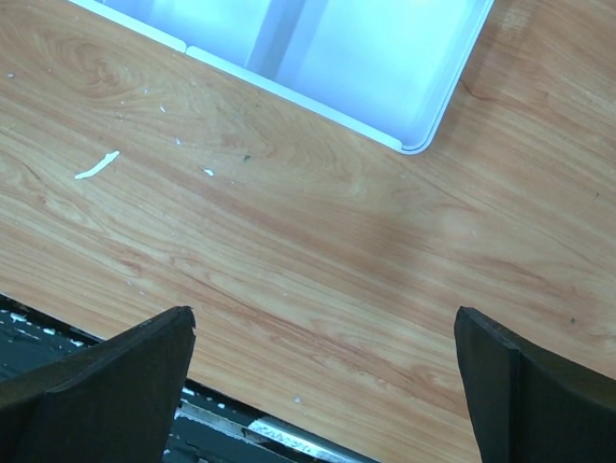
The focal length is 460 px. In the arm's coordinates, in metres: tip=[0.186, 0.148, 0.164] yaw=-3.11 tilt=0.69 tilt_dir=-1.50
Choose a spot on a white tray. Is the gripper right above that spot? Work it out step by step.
White tray: pixel (362, 58)
Where the gripper would land: (339, 246)
Gap right in the picture ~ 0.014 m
Gap up in the picture ~ 0.113 m
Picture right, in the arm's axes = (cos(yaw), sin(yaw)) = (cos(-3.11), sin(-3.11)) = (-1.000, -0.032)
Picture up, in the arm's axes = (-sin(yaw), cos(yaw)) = (0.032, -1.000)
Move = gap right * picture right + gap up * picture up = 0.014 * (-1.000, -0.032) + 0.113 * (0.032, -1.000) = (-0.010, -0.113) m
Target = tip + move = (0.186, 0.148) + (-0.010, -0.113) = (0.176, 0.035) m
Distance to move = sqrt((-0.010)**2 + (-0.113)**2) = 0.113 m
Lined up (within 0.02 m)? 0.113 >= 0.02, so no
